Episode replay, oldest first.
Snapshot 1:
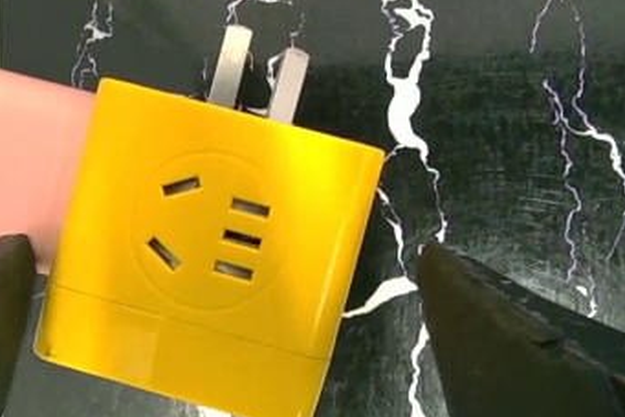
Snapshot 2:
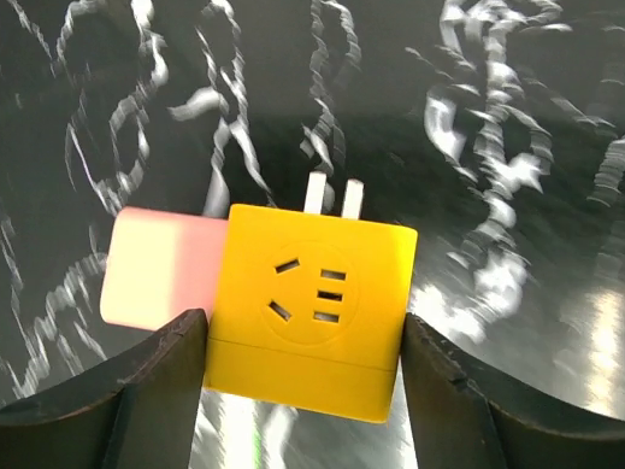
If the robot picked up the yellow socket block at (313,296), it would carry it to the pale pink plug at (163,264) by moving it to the left in the frame.
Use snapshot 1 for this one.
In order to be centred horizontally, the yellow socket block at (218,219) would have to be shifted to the right.
